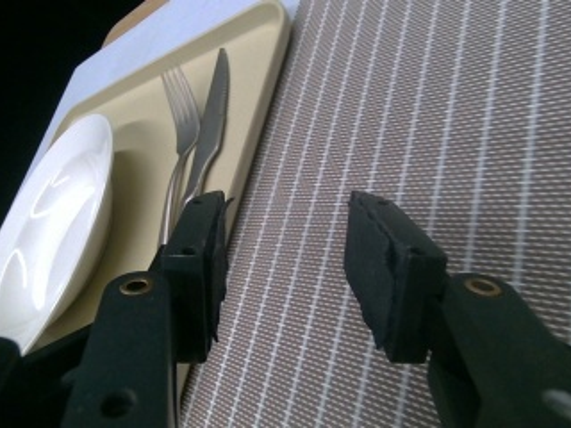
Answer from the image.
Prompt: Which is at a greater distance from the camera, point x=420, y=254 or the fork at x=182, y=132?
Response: the fork at x=182, y=132

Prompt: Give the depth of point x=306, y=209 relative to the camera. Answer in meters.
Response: about 0.17 m

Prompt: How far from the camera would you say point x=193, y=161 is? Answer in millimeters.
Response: about 229 mm

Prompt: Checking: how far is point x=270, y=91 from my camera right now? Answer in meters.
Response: about 0.21 m

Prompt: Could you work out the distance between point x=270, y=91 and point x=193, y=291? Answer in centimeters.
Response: about 16 cm

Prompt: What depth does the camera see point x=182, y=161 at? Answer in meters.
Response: about 0.24 m

